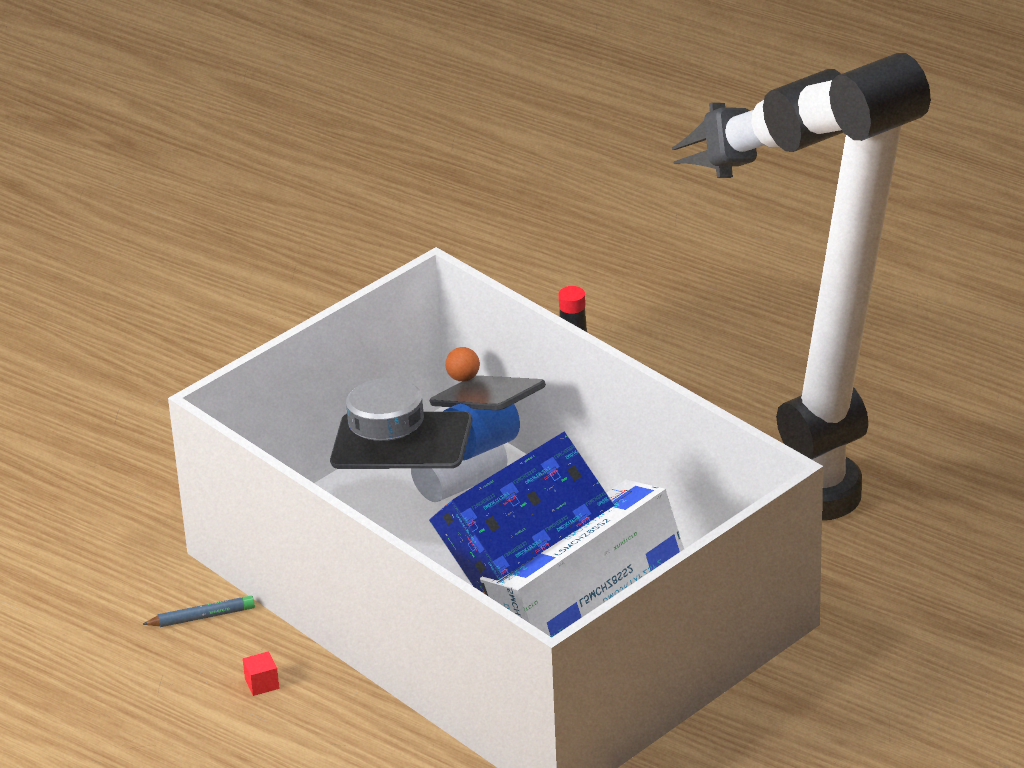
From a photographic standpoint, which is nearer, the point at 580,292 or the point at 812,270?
the point at 580,292

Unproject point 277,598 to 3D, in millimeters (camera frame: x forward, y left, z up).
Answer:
(3680, 258, -236)

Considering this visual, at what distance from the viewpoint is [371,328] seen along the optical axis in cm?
383.8

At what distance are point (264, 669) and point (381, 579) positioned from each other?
0.187m

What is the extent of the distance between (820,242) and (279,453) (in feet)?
2.706

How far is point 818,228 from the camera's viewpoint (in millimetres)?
4268

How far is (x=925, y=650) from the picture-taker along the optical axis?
361.0 centimetres

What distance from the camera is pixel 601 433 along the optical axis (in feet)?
12.391

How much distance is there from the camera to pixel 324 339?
378.8cm

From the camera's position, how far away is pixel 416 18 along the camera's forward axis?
4.731m

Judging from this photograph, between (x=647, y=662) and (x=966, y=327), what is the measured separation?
84.6 cm

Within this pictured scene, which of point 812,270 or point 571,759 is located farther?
point 812,270

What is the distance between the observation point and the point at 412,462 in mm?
3712

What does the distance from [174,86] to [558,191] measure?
1.976ft

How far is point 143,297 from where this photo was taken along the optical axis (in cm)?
420.3

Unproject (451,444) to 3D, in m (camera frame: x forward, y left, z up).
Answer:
(3.712, 0.067, -0.067)
